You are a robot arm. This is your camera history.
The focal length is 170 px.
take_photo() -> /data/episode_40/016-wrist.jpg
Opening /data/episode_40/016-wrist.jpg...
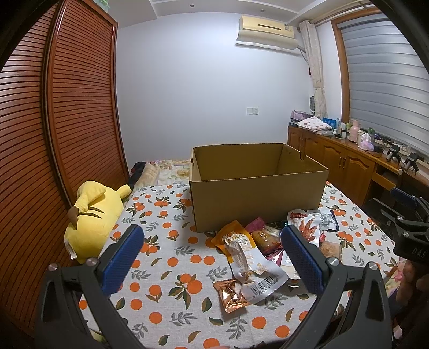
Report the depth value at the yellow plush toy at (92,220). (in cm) 42.9 centimeters
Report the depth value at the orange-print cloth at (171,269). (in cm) 24.7 centimeters
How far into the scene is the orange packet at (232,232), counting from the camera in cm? 29.7 centimeters
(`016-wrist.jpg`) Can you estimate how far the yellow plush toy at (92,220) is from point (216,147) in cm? 47.5 centimeters
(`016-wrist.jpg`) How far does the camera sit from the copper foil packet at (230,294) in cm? 18.7 centimeters
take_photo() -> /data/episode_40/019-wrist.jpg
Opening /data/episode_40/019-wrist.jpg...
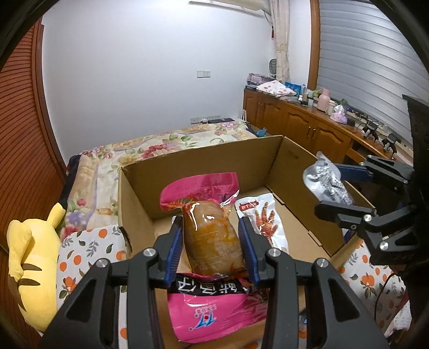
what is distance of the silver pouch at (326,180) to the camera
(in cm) 11.8 centimeters
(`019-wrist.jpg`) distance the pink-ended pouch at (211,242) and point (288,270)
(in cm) 4.7 centimeters
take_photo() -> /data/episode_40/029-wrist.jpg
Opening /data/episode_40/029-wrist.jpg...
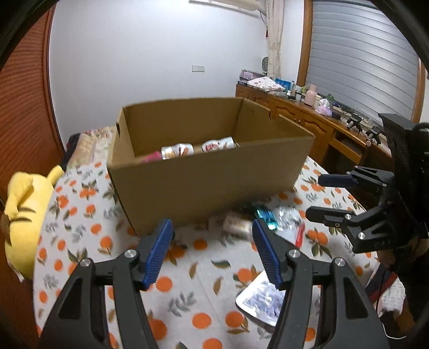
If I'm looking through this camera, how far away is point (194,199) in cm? 19.7 centimeters
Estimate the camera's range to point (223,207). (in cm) 24.0 centimeters
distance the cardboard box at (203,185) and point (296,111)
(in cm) 152.0 centimeters
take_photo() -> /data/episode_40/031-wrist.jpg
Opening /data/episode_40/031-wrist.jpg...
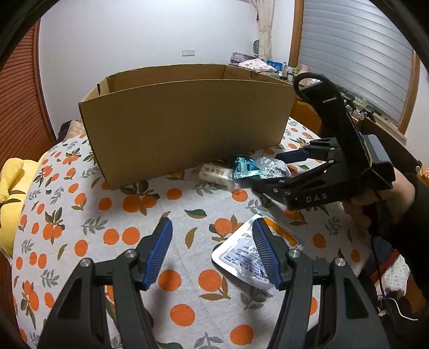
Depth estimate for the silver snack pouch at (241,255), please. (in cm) 13.6 centimeters
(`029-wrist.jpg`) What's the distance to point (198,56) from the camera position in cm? 161.9 centimeters
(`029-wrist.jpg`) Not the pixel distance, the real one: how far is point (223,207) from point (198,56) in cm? 207.5 centimeters
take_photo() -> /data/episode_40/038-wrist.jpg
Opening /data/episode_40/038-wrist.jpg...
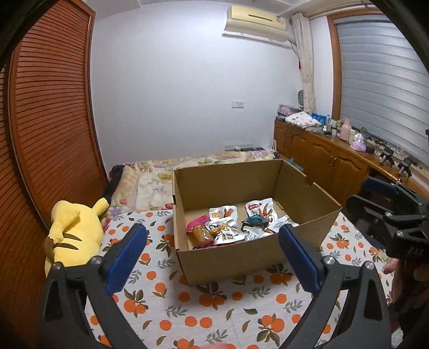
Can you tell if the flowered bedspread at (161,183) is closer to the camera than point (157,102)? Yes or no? yes
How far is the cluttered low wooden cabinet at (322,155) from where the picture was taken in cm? 138.8 centimeters
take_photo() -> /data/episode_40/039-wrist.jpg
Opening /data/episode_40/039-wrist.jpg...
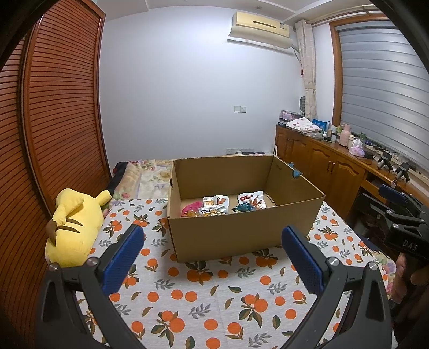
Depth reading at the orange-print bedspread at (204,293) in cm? 22.9 centimeters
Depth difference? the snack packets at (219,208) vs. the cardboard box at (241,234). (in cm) 13.1 centimeters
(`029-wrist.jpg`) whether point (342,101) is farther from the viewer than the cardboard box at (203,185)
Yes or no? yes
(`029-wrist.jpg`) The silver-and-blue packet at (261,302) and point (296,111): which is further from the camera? point (296,111)
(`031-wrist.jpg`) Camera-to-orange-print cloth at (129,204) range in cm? 17.7 centimeters
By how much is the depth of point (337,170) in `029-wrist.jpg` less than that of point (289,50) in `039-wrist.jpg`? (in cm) 40.8 centimeters
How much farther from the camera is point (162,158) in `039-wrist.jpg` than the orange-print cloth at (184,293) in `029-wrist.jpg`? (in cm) 201.1 centimeters
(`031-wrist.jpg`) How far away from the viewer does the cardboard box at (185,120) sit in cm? 17.5 centimeters
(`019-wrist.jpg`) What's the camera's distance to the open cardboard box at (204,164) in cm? 26.5 centimeters
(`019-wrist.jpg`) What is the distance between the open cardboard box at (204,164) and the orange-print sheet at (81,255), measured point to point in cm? 28.6 centimeters
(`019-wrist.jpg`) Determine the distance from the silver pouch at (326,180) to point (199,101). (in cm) 200.8 centimeters
